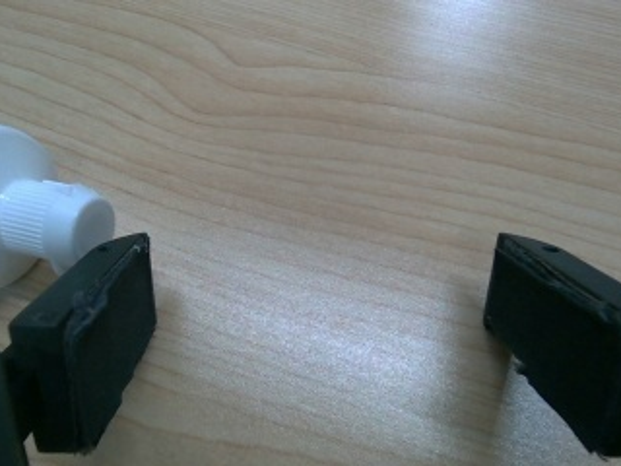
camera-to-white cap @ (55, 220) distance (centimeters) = 8.0
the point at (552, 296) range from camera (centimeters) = 7.3
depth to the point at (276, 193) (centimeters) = 12.1
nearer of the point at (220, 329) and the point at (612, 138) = point at (220, 329)
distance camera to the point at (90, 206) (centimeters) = 8.4
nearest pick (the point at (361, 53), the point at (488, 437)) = point at (488, 437)
